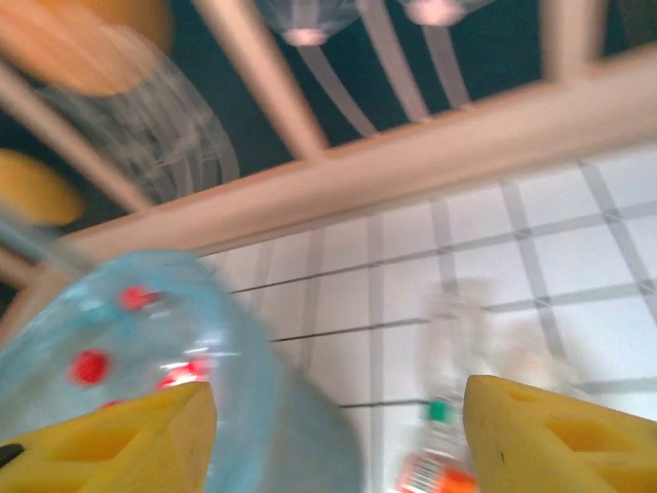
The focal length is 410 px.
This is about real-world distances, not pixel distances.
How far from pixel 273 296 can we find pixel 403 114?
33.2 centimetres

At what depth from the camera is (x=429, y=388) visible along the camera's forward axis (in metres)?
0.457

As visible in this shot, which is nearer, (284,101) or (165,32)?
(165,32)

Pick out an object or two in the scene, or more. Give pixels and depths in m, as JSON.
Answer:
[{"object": "green-capped bottle", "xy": [442, 411], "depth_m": 0.397}, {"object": "bin", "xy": [133, 340], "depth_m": 0.359}]

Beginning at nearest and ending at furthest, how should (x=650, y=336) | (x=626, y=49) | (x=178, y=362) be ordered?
(x=178, y=362) → (x=650, y=336) → (x=626, y=49)

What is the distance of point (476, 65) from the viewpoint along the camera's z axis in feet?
1.614

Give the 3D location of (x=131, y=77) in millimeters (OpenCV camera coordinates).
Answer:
(-261, -230, 534)

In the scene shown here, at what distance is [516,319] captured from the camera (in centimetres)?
46.1

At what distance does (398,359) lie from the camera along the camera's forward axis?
19.38 inches

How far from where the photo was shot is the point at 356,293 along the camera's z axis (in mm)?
578

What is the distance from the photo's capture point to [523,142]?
57.3 centimetres

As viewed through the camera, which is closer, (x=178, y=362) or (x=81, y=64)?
(x=178, y=362)

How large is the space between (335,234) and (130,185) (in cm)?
36.4

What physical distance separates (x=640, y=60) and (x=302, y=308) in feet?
1.726

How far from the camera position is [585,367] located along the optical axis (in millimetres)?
405

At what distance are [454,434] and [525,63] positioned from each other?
16.98 inches

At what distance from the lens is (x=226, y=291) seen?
26.9 centimetres

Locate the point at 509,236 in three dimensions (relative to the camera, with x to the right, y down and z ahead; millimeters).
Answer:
(237, -18, 527)
